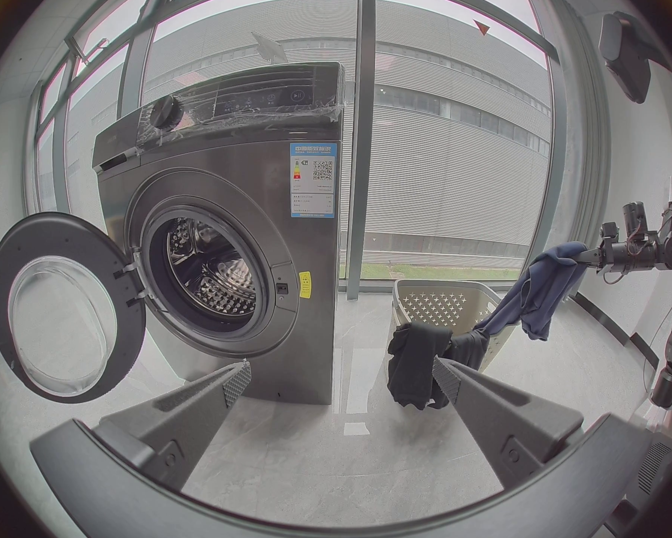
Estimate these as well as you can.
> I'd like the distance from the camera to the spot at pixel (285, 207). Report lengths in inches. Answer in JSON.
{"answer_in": 11.3}
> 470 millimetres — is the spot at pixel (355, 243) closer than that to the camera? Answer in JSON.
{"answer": false}
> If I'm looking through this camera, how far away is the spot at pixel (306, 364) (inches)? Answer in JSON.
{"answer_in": 17.9}
